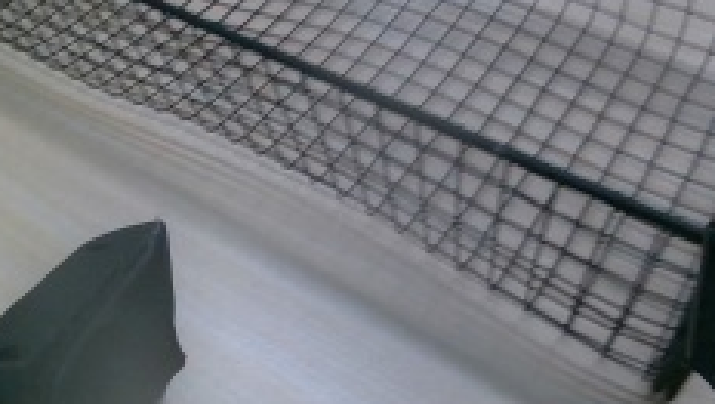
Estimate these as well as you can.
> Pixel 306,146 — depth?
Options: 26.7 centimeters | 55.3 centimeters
26.7 centimeters
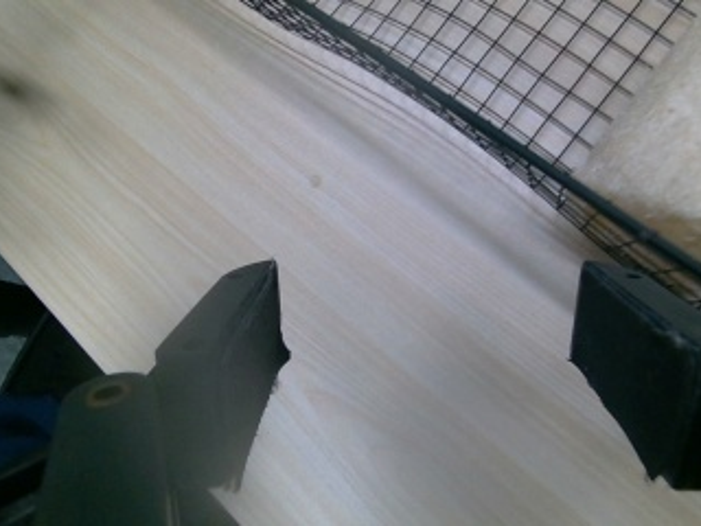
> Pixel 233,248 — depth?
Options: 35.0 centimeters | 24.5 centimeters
24.5 centimeters
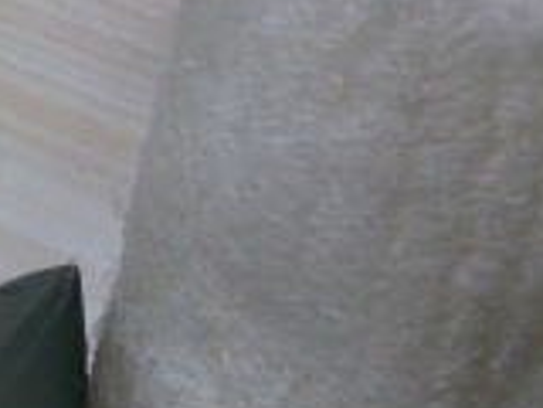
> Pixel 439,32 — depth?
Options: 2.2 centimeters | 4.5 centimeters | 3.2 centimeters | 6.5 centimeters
6.5 centimeters
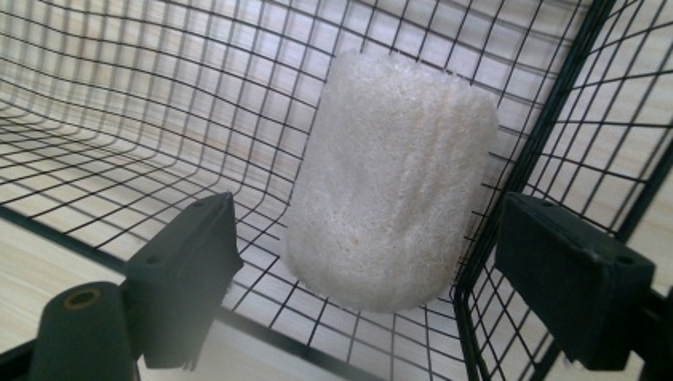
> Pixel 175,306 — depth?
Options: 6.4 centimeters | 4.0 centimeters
6.4 centimeters
